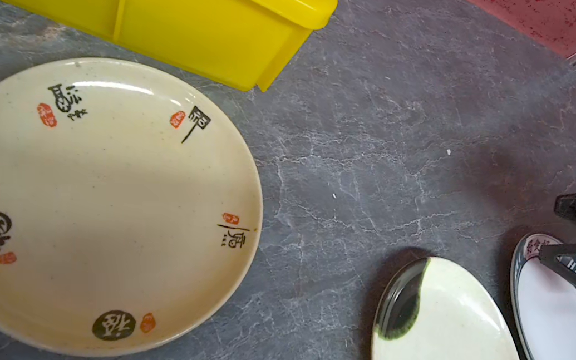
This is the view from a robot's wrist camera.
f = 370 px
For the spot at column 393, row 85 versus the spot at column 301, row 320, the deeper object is the spot at column 393, row 85.
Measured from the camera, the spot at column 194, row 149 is 24.5cm away.
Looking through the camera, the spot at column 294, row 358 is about 22.9cm away.
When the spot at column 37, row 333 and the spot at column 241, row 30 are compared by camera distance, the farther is the spot at column 241, row 30.
